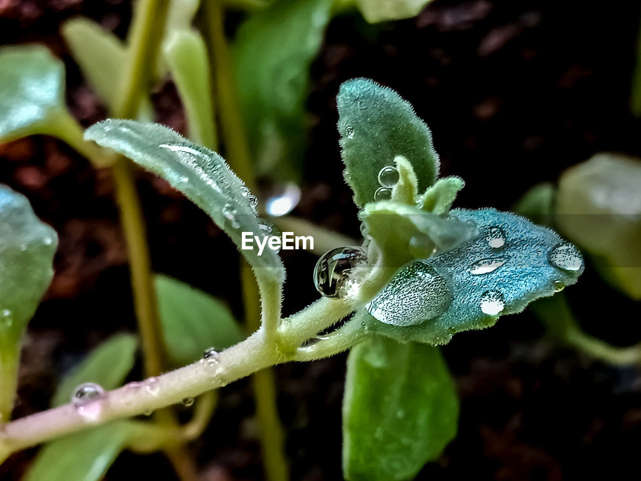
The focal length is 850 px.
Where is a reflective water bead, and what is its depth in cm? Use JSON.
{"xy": [340, 272], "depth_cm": 5.7}
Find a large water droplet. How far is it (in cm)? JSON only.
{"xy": [412, 296], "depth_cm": 5.4}
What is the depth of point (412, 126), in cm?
5.6
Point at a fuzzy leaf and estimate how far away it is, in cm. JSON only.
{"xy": [475, 279], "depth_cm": 5.4}
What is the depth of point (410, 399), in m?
0.064
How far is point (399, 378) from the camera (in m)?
0.064
